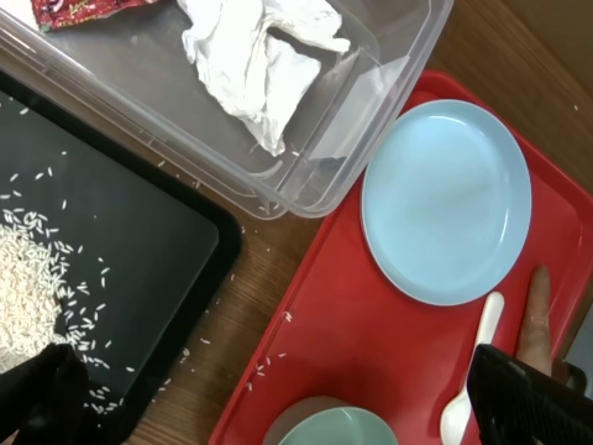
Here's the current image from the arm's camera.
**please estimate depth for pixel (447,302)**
~37.1 centimeters

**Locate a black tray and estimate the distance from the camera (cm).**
(130,210), 29.1 centimeters

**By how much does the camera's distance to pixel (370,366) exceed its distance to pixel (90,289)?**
~8.2 centimeters

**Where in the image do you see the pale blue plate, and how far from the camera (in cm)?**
(446,200), 38.2 centimeters

